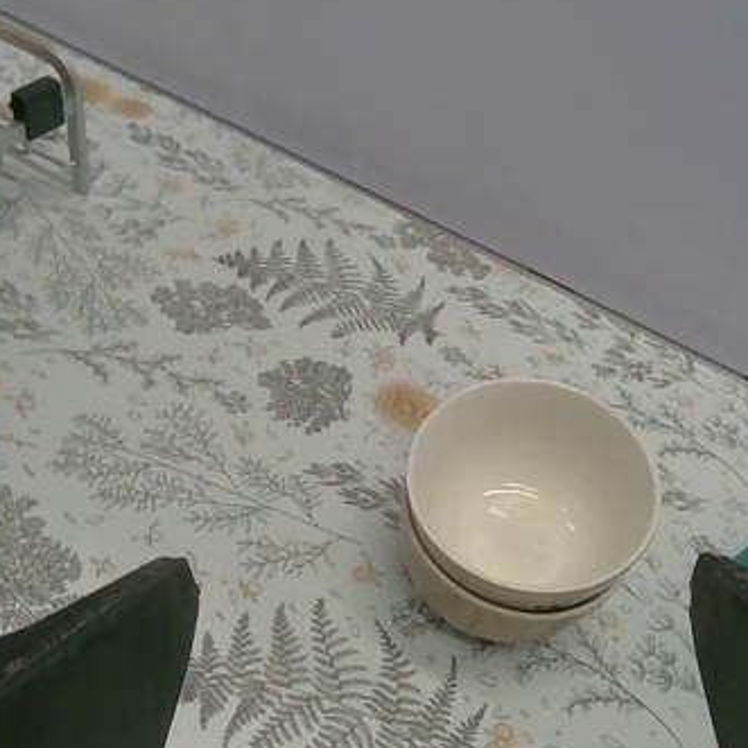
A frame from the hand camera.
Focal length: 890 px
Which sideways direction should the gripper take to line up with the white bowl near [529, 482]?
right
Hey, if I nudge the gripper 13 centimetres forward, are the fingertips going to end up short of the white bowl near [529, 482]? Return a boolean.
true
